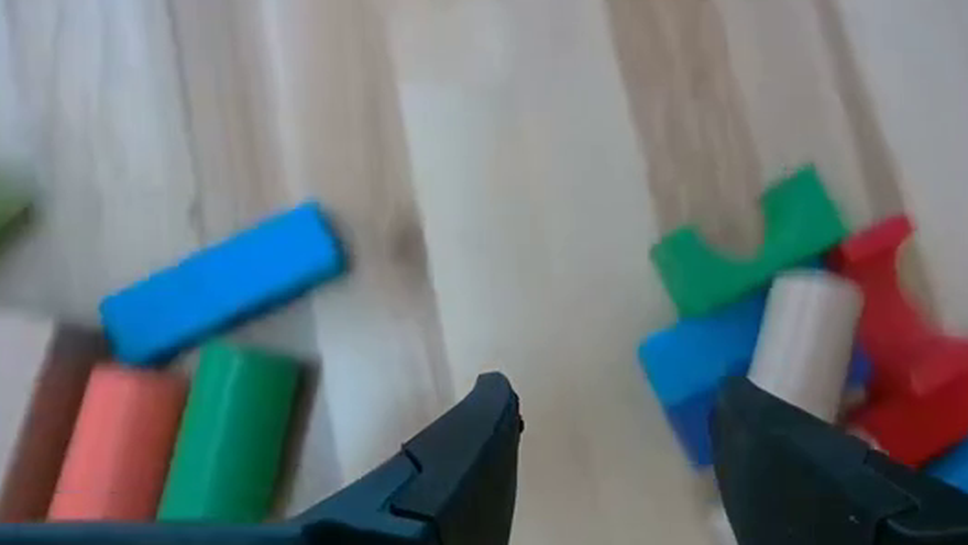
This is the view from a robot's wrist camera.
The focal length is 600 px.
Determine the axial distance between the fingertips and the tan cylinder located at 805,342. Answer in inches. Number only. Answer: 3.0
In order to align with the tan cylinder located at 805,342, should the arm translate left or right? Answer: right
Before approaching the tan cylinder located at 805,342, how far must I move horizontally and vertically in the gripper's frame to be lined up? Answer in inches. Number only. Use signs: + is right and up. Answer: (2.7, -0.8)
